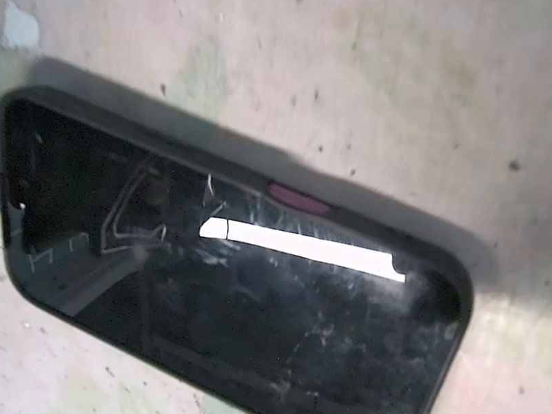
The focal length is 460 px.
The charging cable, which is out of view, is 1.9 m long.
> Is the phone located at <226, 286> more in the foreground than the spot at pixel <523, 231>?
No.
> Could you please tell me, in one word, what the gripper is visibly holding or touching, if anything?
Nothing
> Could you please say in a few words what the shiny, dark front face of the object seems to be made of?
Glossy black glass
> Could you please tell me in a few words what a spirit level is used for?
Checking that surfaces are level
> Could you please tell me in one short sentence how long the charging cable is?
The charging cable is 1.9 m long.
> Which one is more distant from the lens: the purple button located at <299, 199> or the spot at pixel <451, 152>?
I'd go with the purple button located at <299, 199>.
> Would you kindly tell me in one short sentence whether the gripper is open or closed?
The gripper isn't visible in this photo, so I can't tell.
